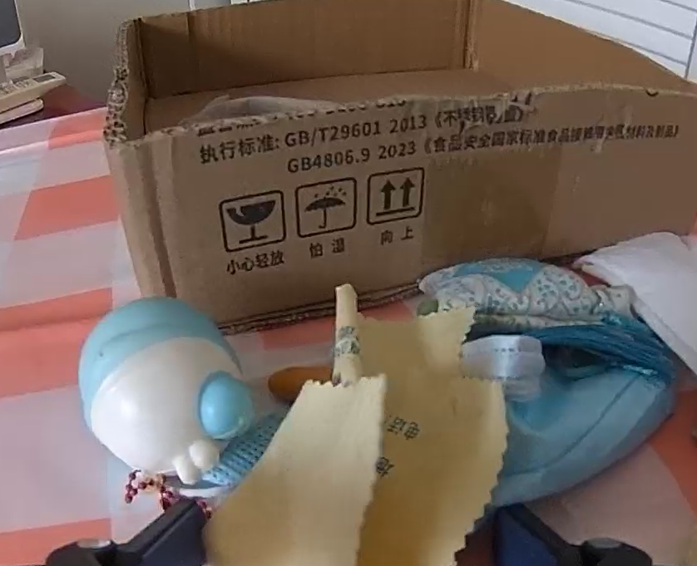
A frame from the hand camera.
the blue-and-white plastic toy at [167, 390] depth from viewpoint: 14.8 cm
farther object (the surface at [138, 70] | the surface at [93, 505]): the surface at [138, 70]
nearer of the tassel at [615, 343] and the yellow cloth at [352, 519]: the yellow cloth
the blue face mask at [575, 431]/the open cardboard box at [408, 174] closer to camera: the blue face mask
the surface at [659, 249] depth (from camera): 24.5 cm
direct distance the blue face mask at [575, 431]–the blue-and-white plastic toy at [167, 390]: 10.8 cm
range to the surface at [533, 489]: 14.8 cm
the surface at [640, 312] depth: 19.9 cm
